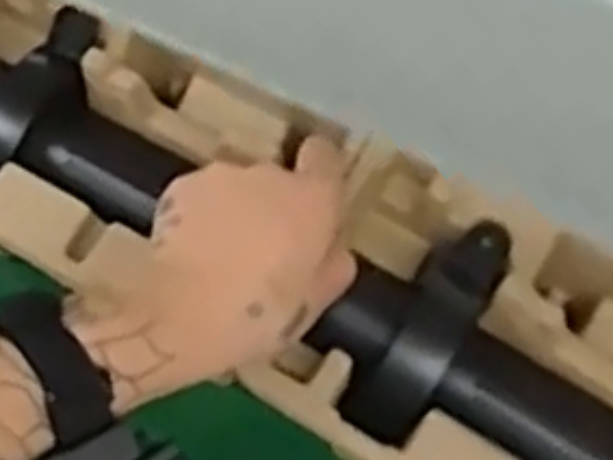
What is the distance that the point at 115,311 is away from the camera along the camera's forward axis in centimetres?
48.7

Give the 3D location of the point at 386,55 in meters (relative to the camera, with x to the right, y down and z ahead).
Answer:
(0.058, -0.127, 0.948)

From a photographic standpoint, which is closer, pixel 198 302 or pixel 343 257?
pixel 198 302

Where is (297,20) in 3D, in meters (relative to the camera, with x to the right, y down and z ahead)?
(-0.006, -0.152, 0.938)

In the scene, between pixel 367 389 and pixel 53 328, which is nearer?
pixel 53 328

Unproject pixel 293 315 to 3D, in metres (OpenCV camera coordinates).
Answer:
(-0.006, 0.035, 0.539)

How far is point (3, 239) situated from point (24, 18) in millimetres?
141

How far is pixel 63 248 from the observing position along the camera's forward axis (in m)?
0.593

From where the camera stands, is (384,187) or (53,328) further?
(384,187)

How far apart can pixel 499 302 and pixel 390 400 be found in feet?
0.229

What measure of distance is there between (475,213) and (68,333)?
0.719ft

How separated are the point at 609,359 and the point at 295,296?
0.166 metres

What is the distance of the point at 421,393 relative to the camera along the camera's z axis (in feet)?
1.900

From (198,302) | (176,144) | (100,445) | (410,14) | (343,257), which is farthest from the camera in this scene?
(410,14)

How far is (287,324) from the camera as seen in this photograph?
535 mm

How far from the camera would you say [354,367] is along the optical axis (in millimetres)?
590

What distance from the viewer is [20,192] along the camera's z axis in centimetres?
60.0

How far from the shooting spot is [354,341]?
59.4 centimetres

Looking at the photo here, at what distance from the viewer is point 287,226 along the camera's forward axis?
537 millimetres

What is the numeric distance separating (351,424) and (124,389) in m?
0.140

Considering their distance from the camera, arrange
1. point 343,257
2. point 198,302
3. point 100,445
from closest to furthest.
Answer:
1. point 100,445
2. point 198,302
3. point 343,257

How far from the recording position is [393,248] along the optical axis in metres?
0.648

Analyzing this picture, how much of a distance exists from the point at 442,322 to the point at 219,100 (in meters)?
0.156
